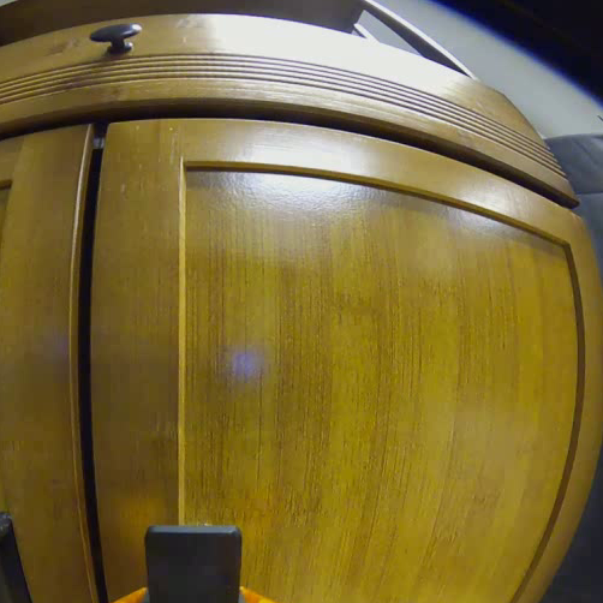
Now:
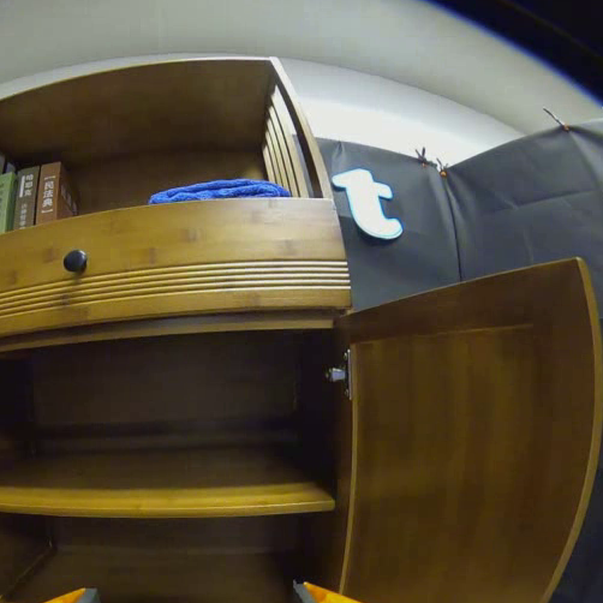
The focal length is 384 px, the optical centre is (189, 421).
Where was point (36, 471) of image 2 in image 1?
out of view
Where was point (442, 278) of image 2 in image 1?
hidden
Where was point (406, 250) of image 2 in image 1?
hidden
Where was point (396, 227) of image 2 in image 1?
hidden
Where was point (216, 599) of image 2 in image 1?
out of view
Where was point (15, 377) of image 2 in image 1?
out of view
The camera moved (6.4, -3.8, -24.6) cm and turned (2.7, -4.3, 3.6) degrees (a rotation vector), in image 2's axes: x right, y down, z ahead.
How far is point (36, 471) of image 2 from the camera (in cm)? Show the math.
In image 1: out of view, so can't triangulate
Depth by eye ≈ 59.4 cm
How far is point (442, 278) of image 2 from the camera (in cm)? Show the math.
In image 1: hidden, so can't triangulate
Depth by eye ≈ 92.5 cm
